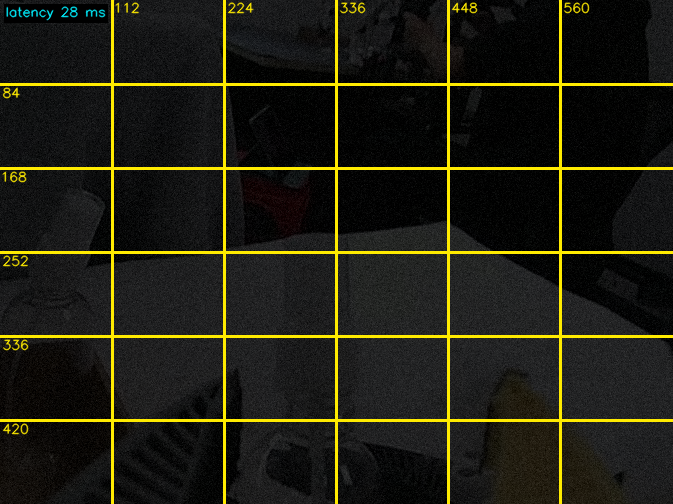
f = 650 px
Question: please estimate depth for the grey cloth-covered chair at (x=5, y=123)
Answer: About 17.2 inches.

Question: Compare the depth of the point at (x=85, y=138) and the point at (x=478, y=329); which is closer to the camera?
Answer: The point at (x=85, y=138), I think.

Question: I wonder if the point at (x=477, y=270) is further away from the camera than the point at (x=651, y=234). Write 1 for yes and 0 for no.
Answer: 0

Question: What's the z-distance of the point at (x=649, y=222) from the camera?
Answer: That's 88.2 inches.

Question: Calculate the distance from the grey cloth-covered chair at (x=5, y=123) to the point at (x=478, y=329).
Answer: Around 15.9 inches.

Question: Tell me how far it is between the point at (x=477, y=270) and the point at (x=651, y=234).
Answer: ~70.6 inches

